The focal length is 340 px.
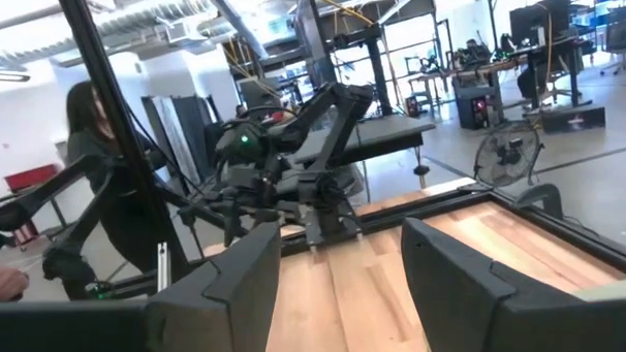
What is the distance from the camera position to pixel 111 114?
2.128ft

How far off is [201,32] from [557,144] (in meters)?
4.64

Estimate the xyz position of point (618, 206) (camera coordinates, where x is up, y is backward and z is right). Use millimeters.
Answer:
(-188, -2027, 1860)

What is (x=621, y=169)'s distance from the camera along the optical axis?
2.44m

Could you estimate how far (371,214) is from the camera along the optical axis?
801 millimetres

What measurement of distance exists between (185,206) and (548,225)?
2.256ft

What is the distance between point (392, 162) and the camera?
3.93 meters

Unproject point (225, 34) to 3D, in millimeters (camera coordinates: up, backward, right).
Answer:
(2073, -4874, -1278)

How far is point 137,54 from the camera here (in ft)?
15.74

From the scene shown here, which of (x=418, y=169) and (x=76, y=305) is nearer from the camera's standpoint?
(x=76, y=305)

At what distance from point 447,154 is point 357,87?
3.41 meters

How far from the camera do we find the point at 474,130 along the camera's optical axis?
4.51 meters

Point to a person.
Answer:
(134, 220)

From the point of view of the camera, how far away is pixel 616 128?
3.21 metres

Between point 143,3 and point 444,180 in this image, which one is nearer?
point 444,180

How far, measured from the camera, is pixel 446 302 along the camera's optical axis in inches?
3.10

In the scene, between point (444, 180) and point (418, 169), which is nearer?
point (418, 169)

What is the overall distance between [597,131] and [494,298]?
13.901 ft
